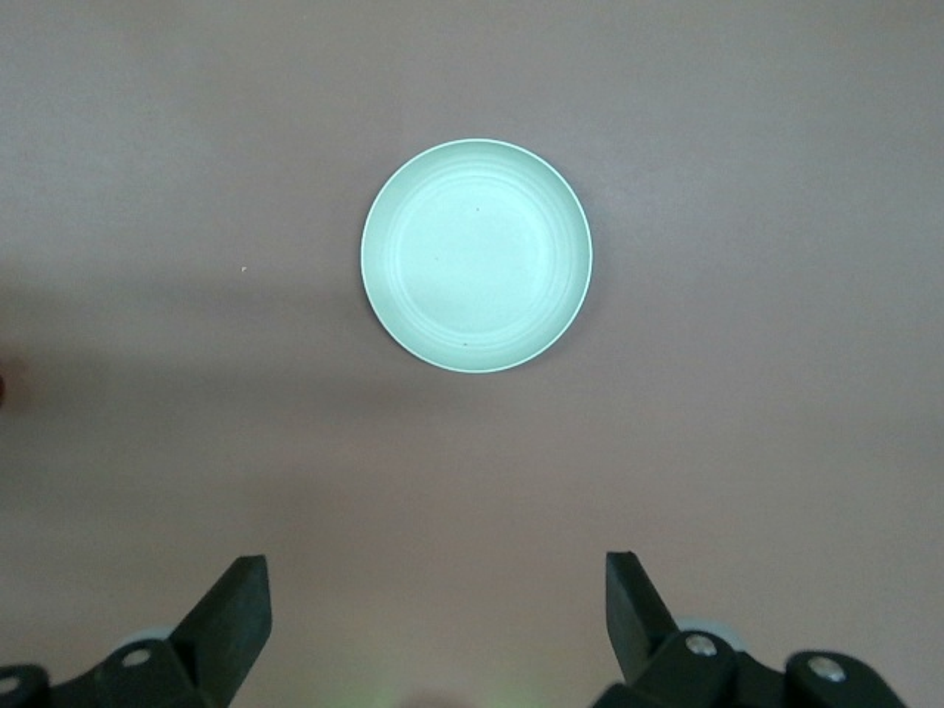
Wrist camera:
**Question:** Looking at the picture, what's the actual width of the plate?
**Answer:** roughly 23.1 cm

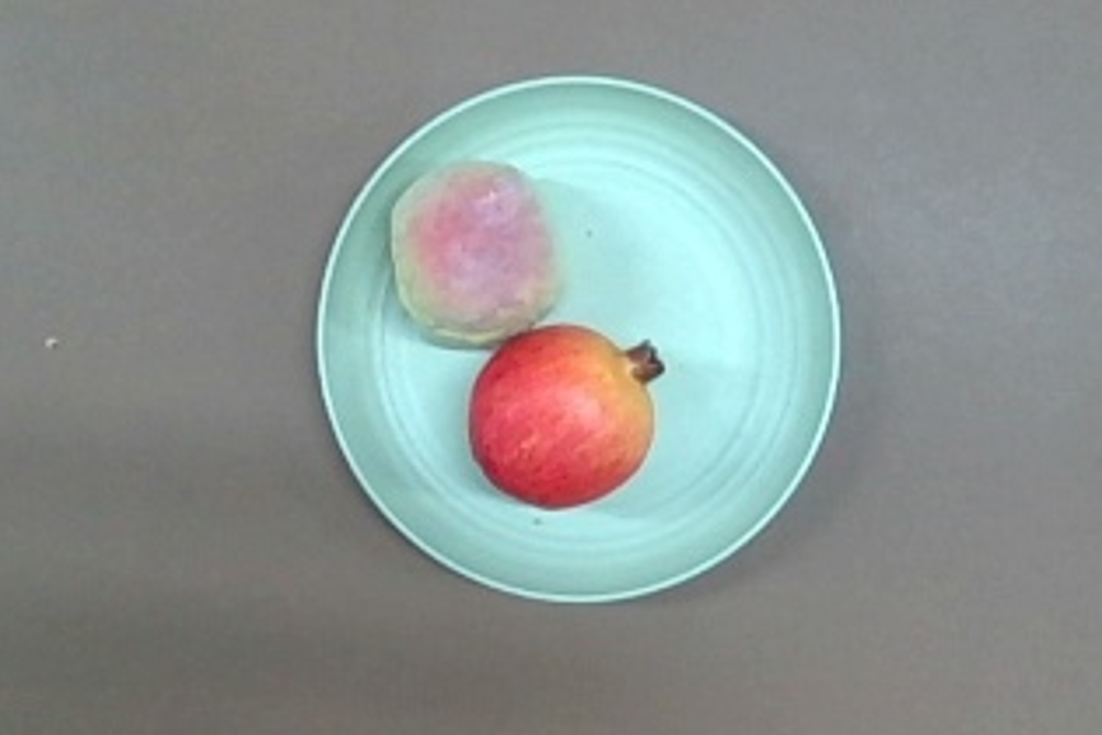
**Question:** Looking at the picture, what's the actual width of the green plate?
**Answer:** roughly 23.0 cm

